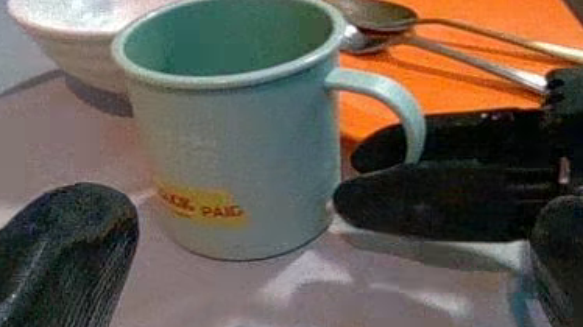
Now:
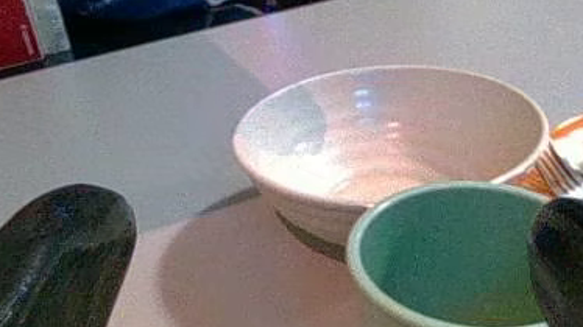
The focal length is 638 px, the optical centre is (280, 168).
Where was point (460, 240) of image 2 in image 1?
[230, 50]
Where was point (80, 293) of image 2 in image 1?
on the gripper
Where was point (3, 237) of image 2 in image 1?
on the gripper
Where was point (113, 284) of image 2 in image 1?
on the gripper
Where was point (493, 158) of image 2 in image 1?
hidden
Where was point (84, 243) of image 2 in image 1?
on the gripper
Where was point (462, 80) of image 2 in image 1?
out of view
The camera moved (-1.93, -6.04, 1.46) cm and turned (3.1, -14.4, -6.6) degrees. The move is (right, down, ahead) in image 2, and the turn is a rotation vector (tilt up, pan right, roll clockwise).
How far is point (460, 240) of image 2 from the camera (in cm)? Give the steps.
Same point in image 1: (230, 50)
Lens distortion: small
With the camera's turn undone = (230, 50) rotated by (-3.1, 14.4, 6.6) degrees = (403, 88)
Disparity in y = 88 - 240 = -152 px
Pixels from centre = 88 - 168 = -80 px
Depth = (focal length * move down - pixels from centre * move ahead) / disparity = (638 * (-6.04) - (-80) * 1.46) / (-152) = (-3853.52 - (-116.8)) / (-152) = -3736.72 / (-152) = 24.6 cm
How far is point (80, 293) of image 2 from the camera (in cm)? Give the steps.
Same point in image 1: it moves with the camera, so can't triangulate
Estimated depth ~ 7.9 cm
